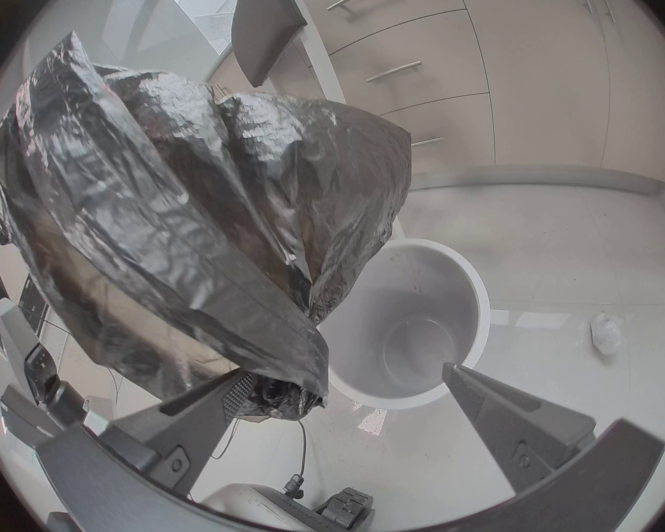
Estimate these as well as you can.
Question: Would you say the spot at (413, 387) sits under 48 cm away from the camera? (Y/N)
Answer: Y

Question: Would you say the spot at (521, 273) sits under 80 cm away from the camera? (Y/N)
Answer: Y

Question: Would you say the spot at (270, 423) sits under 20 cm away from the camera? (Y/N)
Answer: N

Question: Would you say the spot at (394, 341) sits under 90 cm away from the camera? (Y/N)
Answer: Y

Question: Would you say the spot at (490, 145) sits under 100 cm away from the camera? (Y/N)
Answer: Y

